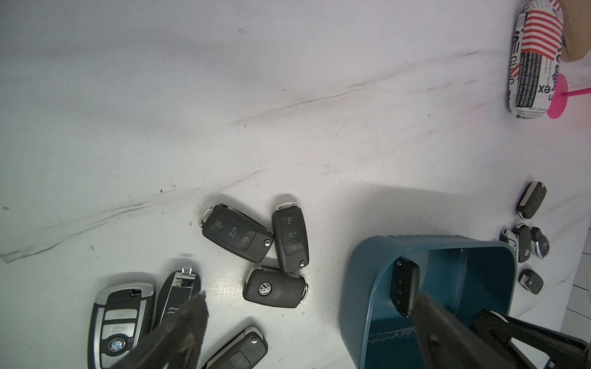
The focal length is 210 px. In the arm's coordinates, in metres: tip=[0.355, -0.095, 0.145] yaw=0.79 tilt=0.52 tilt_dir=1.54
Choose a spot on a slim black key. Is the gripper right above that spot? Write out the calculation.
Slim black key: pixel (231, 229)
Going straight down, the gripper lands at: (256, 226)
Offset right in the picture ≈ -0.024 m
Offset up in the picture ≈ 0.000 m
Picture right, in the arm's axes = (cos(yaw), sin(yaw)) = (cos(0.79), sin(0.79)) = (0.704, 0.710)
Picture up, in the arm's axes = (-sin(yaw), cos(yaw)) = (-0.710, 0.704)
Move = offset right * picture right + offset up * picture up = -0.024 * (0.704, 0.710) + 0.000 * (-0.710, 0.704) = (-0.017, -0.017) m
Goal = tip + move = (0.355, -0.095) + (-0.017, -0.017) = (0.338, -0.112) m
Distance to move = sqrt((-0.017)^2 + (-0.017)^2) = 0.024 m
Lined up (within 0.02 m)? 0.024 >= 0.02, so no
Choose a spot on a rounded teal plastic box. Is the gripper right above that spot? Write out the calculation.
Rounded teal plastic box: pixel (468, 269)
Going straight down, the gripper lands at: (256, 226)
Offset right in the picture ≈ 0.320 m
Offset up in the picture ≈ -0.101 m
Picture right, in the arm's axes = (cos(yaw), sin(yaw)) = (cos(0.79), sin(0.79)) = (0.704, 0.710)
Picture up, in the arm's axes = (-sin(yaw), cos(yaw)) = (-0.710, 0.704)
Move = offset right * picture right + offset up * picture up = 0.320 * (0.704, 0.710) + (-0.101) * (-0.710, 0.704) = (0.297, 0.156) m
Goal = tip + move = (0.355, -0.095) + (0.297, 0.156) = (0.652, 0.061) m
Distance to move = sqrt(0.297^2 + 0.156^2) = 0.335 m
Lined up (within 0.02 m)? 0.335 >= 0.02, so no
